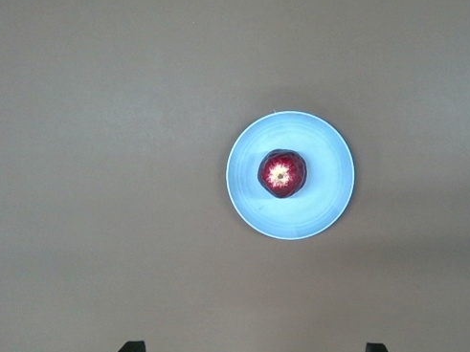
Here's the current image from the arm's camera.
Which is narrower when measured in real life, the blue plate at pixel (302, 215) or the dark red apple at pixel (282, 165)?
dark red apple
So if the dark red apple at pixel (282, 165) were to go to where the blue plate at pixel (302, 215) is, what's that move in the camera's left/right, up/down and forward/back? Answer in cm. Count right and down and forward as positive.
[+3.2, +6.7, +8.6]
